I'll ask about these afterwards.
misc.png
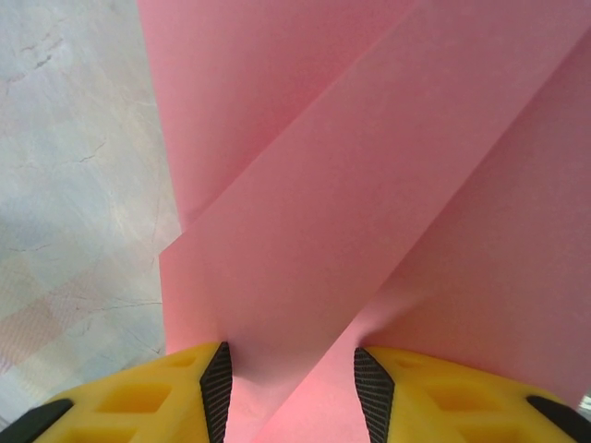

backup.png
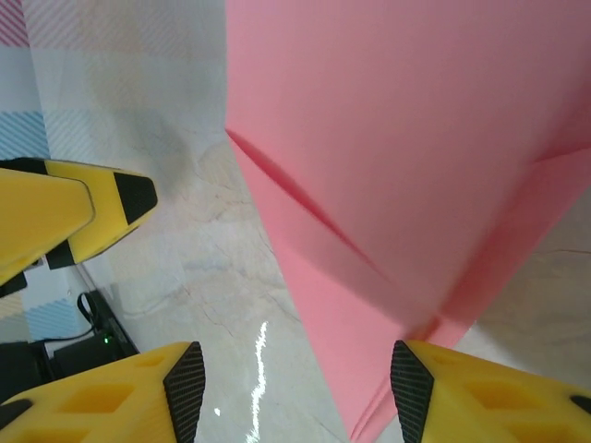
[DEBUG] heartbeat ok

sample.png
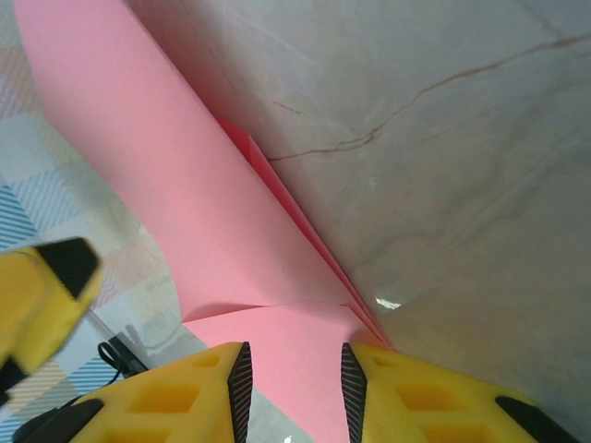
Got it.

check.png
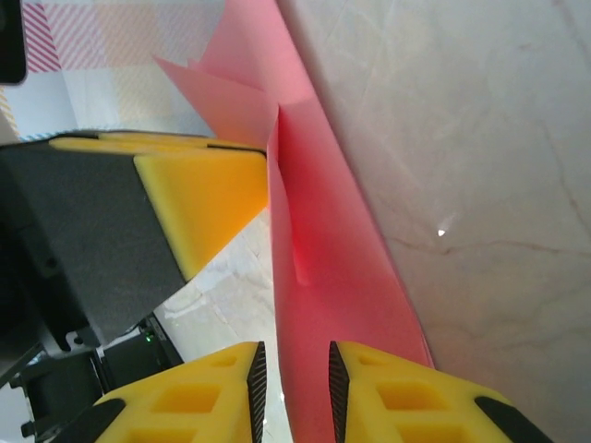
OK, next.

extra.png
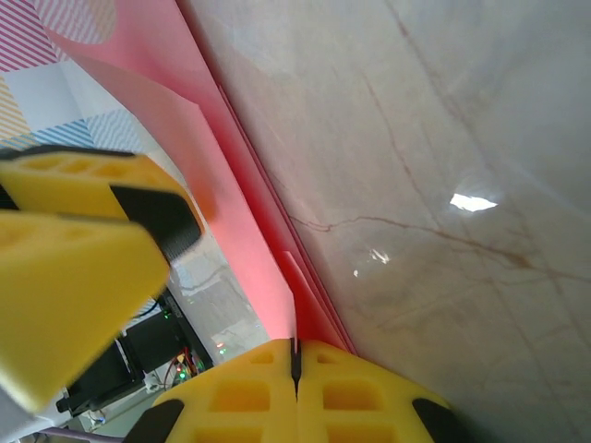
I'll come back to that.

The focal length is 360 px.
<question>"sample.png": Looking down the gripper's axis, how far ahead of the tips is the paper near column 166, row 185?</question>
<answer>0.047 m</answer>
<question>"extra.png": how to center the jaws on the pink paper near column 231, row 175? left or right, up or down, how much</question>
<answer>Left by 0.017 m, then up by 0.042 m</answer>
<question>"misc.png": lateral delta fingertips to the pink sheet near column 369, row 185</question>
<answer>Right by 0.012 m</answer>
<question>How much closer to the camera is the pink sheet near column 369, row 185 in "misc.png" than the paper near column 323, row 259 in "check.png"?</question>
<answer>0.049 m</answer>
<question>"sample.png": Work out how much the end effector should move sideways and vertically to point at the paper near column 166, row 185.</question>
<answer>Left by 0.043 m, then up by 0.030 m</answer>
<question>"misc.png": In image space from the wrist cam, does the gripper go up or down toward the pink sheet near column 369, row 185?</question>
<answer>Up</answer>
